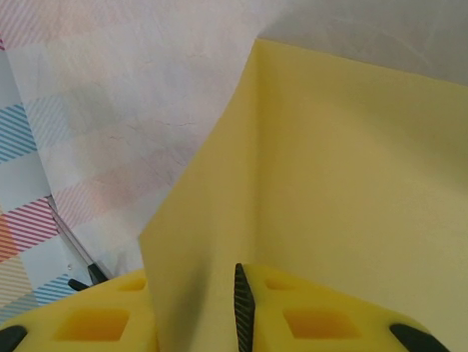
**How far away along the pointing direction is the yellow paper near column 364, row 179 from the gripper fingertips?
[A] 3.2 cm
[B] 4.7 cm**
[A]

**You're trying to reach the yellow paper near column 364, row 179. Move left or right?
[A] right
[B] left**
[A]

